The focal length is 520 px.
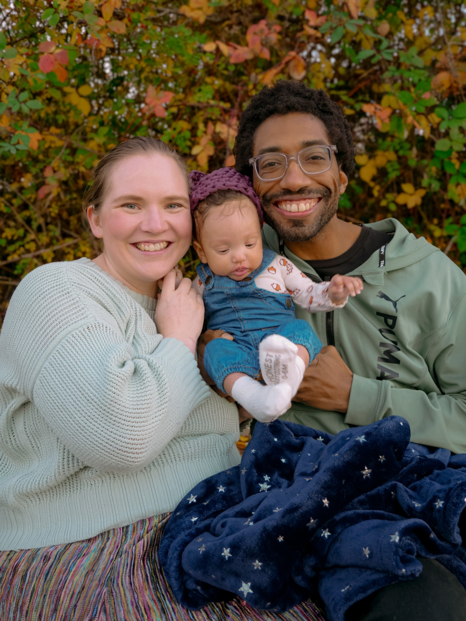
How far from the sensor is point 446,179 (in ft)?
15.5

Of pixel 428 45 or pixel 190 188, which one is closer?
pixel 190 188

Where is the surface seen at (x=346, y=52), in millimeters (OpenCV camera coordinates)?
(965, -2201, 4453)

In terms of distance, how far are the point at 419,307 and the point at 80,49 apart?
3.62 m

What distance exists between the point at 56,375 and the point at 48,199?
3.15 metres

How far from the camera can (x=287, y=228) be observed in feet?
8.17

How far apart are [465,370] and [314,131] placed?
1314mm

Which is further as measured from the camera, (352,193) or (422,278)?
(352,193)

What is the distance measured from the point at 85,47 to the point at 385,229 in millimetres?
3210

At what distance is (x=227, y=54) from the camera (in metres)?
3.94

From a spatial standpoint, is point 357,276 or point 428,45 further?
point 428,45

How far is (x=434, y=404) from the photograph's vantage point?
2277 mm

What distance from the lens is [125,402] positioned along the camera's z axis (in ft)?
5.52

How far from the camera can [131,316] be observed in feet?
6.82

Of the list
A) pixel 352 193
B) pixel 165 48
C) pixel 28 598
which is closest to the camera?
pixel 28 598

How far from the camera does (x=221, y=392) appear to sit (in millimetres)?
2248

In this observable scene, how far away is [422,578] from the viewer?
4.77 ft

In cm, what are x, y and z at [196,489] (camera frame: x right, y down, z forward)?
(-13, 65, 191)

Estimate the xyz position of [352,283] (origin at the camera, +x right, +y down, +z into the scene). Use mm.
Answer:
(472, -107, 2066)

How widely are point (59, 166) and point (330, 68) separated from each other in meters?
2.48

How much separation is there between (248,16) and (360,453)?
411cm

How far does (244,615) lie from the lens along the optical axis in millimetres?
1592

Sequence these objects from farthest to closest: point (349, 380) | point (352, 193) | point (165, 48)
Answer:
point (352, 193) > point (165, 48) > point (349, 380)
